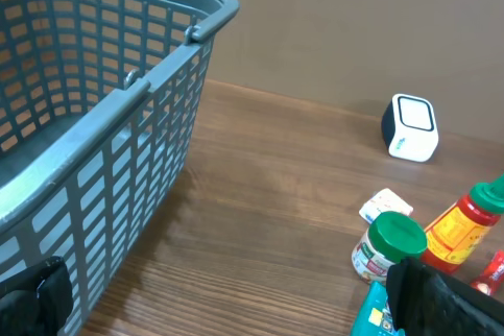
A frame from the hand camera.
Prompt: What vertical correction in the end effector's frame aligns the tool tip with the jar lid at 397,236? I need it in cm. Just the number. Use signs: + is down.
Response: 20.2

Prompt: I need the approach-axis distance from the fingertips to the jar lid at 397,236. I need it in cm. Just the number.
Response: 26.0

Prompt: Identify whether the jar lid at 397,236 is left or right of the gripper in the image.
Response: right

